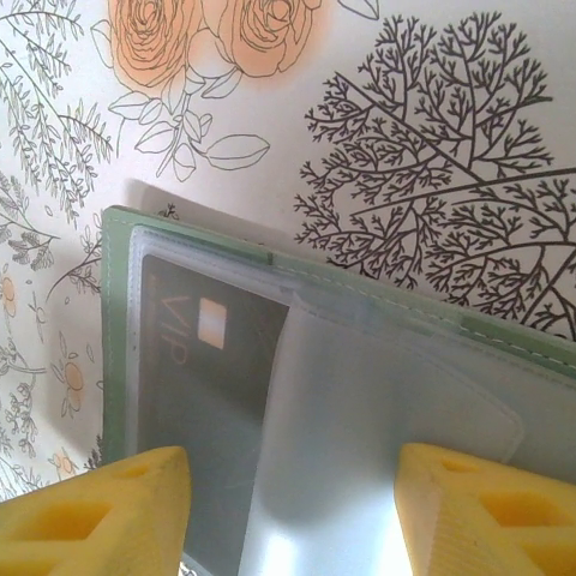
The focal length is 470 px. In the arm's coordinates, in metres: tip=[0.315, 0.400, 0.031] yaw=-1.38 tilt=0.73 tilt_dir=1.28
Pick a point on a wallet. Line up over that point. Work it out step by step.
Wallet: at (293, 371)
Going straight down, the gripper lands at: (323, 448)
Error right in the image ≈ -0.006 m
Error up in the image ≈ 0.016 m
Image right, in the arm's axes = (cos(yaw), sin(yaw)) = (cos(-1.38), sin(-1.38)) = (0.190, -0.982)
Image up, in the arm's axes = (-sin(yaw), cos(yaw)) = (0.982, 0.190)
Move = error right × image right + error up × image up = -0.006 × (0.190, -0.982) + 0.016 × (0.982, 0.190) = (0.015, 0.009) m
New position = tip + move = (0.315, 0.400) + (0.015, 0.009) = (0.330, 0.409) m
Length of the move = √(0.015² + 0.009²) = 0.017 m
Already lined up (within 0.02 m)? 0.017 < 0.02, so yes
